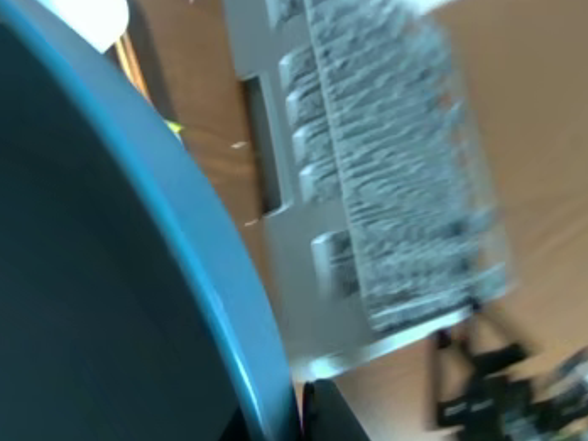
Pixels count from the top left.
If I'm looking through this camera, how far away is point (x=490, y=49)?
A) 246.9 centimetres
B) 378.2 centimetres
C) 161.1 centimetres
D) 105.1 centimetres
D
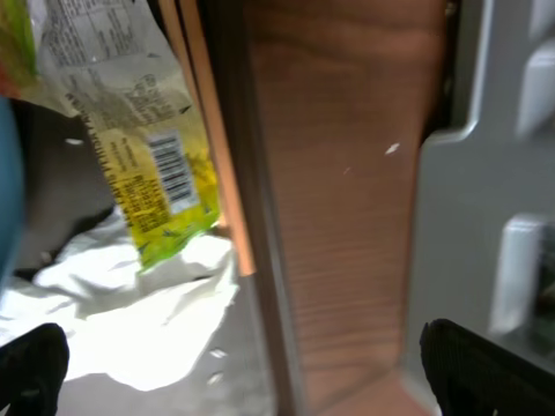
If I'm looking through this camera, how far away is point (x=250, y=229)?
A) 19.4 centimetres
B) 38.0 centimetres
C) 74.5 centimetres
A
